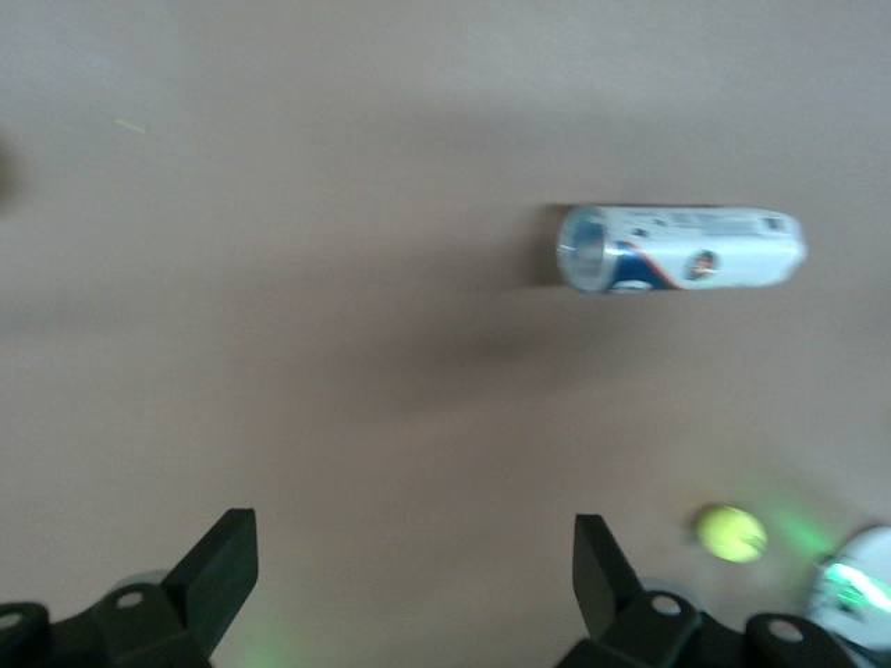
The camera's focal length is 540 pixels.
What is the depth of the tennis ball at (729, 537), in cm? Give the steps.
True size ≈ 6.5 cm
Opposite edges: (723, 558), (739, 509)
Apparent size = √((739 - 723)² + (558 - 509)²) = 52 px
Distance from the camera = focal length · true size / apparent size = 540 · 6.5 / 52 = 67.5 cm
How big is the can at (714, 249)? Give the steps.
True size ≈ 22.7 cm
Opposite edges: (557, 249), (805, 249)
Apparent size = 805 - 557 = 248 px
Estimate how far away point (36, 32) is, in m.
0.325
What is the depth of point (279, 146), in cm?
38.9
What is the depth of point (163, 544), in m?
0.491
